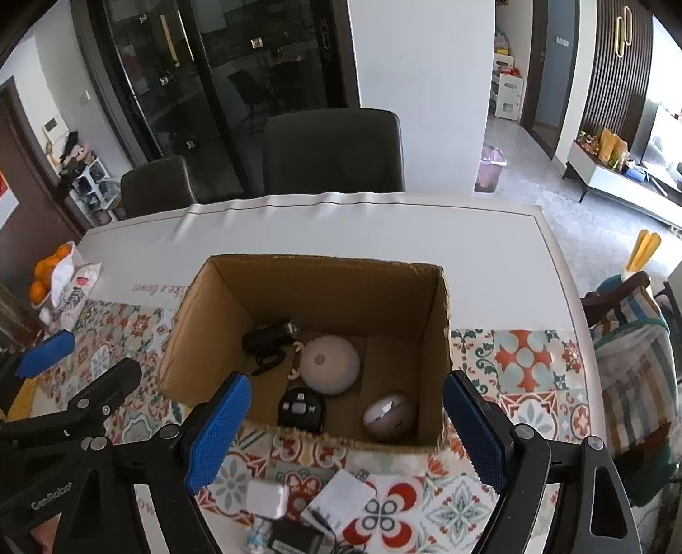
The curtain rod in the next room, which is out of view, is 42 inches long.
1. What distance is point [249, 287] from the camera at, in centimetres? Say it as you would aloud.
thirty centimetres
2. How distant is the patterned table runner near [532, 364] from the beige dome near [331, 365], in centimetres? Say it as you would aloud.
twenty-seven centimetres
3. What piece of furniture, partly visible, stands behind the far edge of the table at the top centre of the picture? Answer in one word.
Chair
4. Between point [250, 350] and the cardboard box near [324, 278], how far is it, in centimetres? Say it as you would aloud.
sixteen centimetres
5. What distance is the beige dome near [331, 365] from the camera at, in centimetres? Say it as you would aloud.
thirty centimetres
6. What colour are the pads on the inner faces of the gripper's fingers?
The pads are blue.
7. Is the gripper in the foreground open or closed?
The gripper is open.
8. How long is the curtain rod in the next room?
The curtain rod is 42 inches long.
